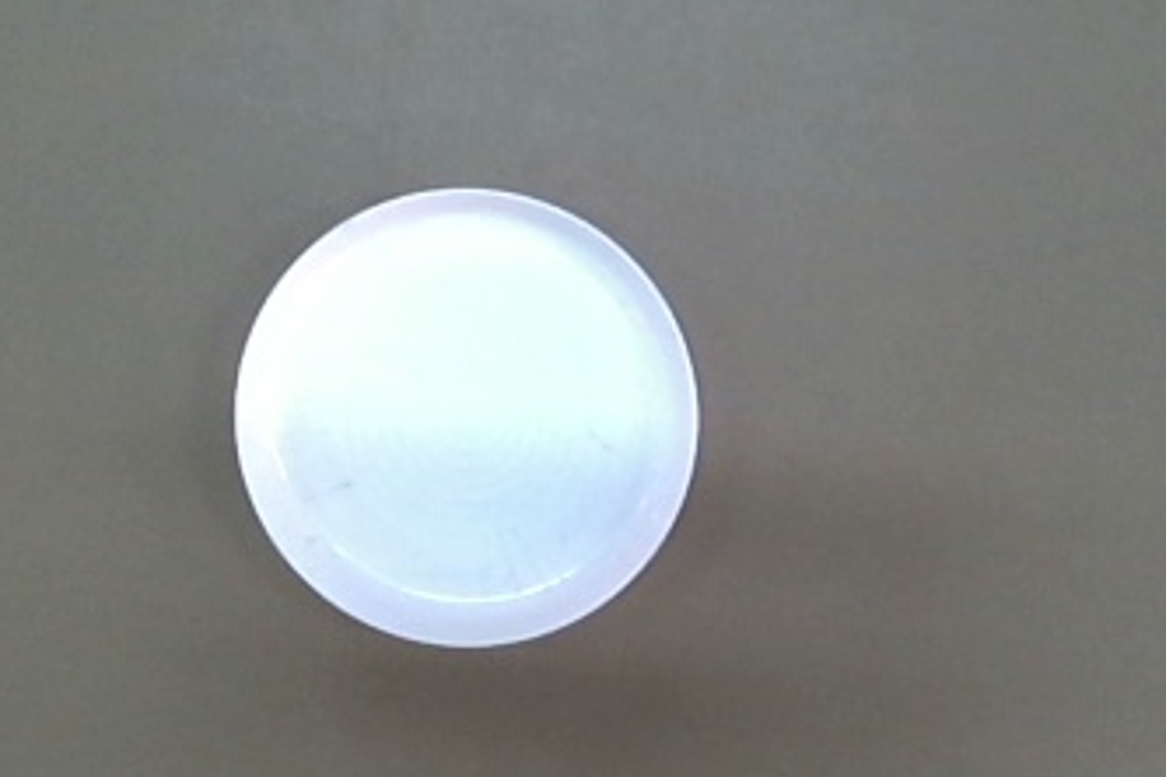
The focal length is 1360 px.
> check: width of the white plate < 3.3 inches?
no
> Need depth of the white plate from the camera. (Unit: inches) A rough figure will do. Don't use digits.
twenty-two inches
